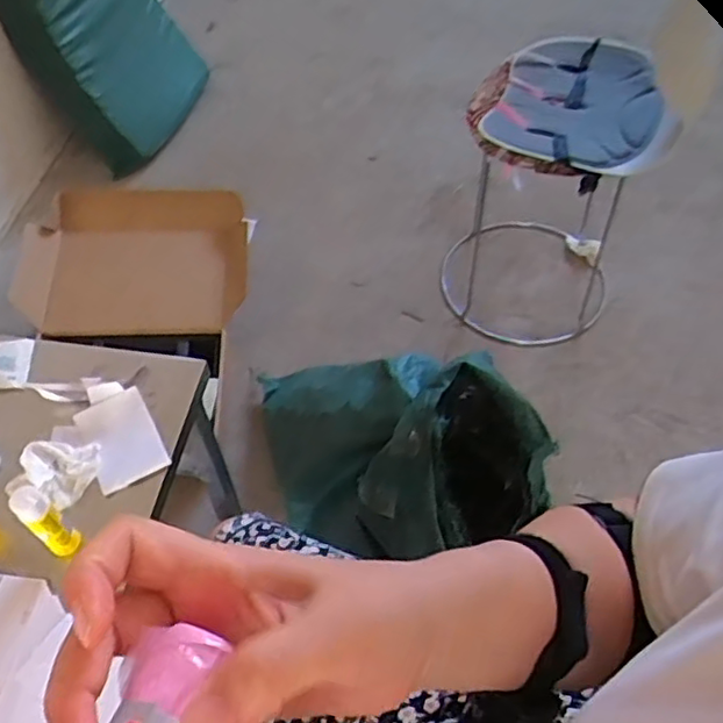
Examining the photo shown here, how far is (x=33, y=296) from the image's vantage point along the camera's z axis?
60.52 inches

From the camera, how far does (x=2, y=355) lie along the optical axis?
0.921 m

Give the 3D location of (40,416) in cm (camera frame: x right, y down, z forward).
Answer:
(-40.4, 6.9, 89.8)

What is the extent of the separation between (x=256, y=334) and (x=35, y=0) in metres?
0.986

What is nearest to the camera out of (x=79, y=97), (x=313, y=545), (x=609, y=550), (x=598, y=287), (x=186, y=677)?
(x=186, y=677)

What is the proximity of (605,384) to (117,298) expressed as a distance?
3.492ft

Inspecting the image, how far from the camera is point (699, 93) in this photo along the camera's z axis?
109.6 cm

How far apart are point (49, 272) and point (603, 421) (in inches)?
48.06

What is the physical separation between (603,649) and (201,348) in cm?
131.8

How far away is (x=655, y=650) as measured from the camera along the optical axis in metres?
0.293

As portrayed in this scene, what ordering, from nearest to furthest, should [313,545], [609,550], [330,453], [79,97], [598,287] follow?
[609,550], [313,545], [330,453], [598,287], [79,97]

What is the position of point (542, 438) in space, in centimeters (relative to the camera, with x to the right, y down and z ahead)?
(26.0, 11.1, 102.6)

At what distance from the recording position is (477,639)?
0.961ft

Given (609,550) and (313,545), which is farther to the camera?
(313,545)

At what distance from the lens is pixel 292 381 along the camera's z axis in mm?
1478

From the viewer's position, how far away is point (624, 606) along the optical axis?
37.3 cm

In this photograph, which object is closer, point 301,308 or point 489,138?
point 489,138

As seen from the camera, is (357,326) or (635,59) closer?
(635,59)

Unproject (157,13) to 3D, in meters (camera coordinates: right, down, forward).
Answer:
(-0.597, -1.019, 2.090)

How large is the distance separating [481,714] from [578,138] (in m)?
1.120

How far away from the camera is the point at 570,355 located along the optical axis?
155.0cm

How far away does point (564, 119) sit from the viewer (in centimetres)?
130.1

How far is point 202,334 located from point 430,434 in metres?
0.798
